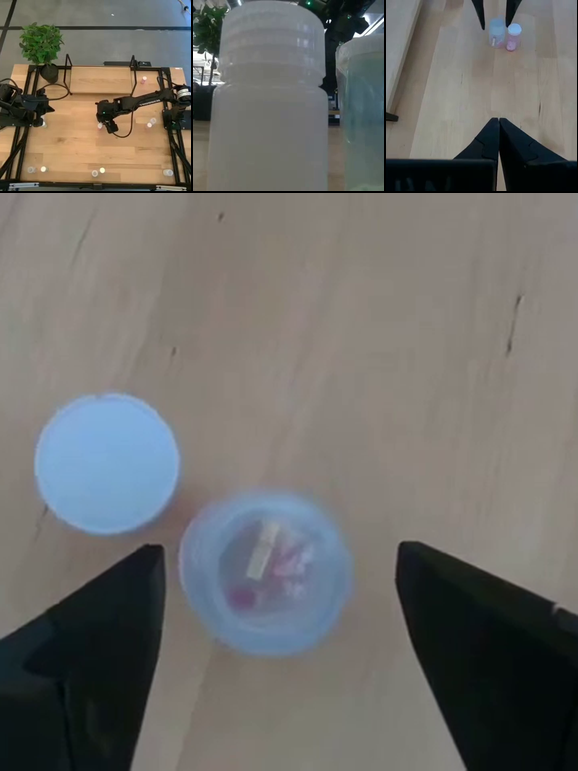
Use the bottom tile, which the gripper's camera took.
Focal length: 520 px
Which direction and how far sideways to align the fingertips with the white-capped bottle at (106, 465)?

left 3.5 cm

